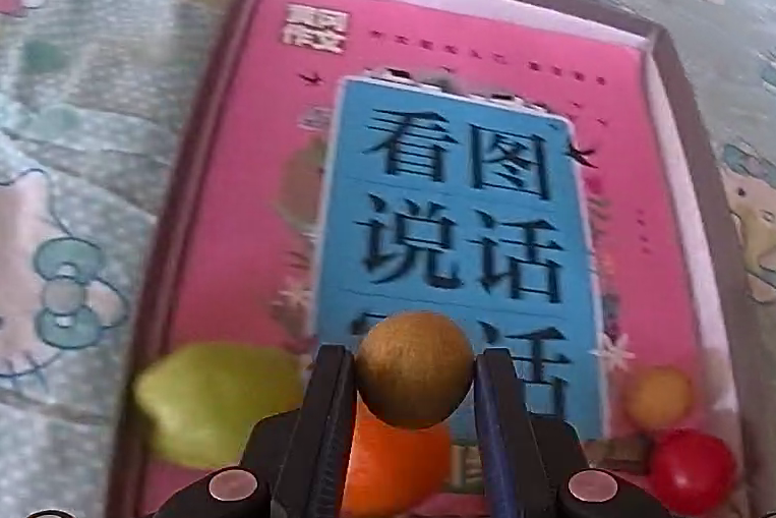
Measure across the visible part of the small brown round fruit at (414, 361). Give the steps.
Actual size ≈ 2.3 cm
Opposite edges: (414, 311), (414, 428)
Size in the image = 428 - 311 = 117 px
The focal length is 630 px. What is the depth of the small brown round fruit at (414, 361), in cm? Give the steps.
Depth = focal length · actual size / size in the image = 630 · 2.3 / 117 = 12.4 cm
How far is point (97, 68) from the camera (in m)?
0.251
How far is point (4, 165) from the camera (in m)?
0.217
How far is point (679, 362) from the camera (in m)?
0.241
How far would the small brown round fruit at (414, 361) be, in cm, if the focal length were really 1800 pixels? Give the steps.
Depth = focal length · actual size / size in the image = 1800 · 2.3 / 117 = 35.4 cm
